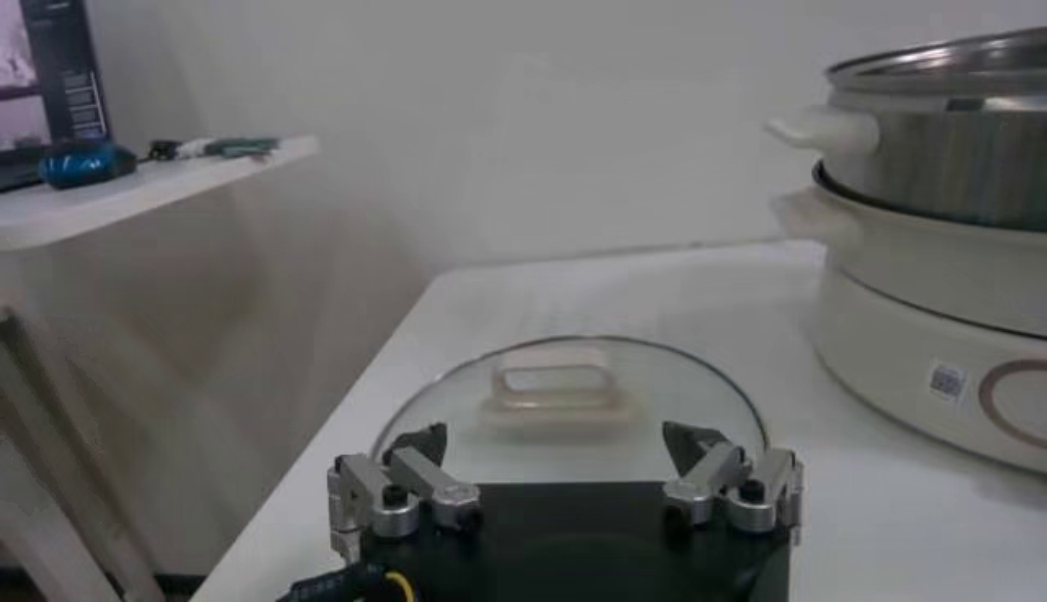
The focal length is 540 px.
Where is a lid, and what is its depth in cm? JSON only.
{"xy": [553, 408], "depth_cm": 38.7}
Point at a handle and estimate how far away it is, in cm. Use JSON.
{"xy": [835, 130], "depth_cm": 31.9}
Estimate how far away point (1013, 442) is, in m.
0.295
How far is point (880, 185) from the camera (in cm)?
31.4
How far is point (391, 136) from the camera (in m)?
0.714
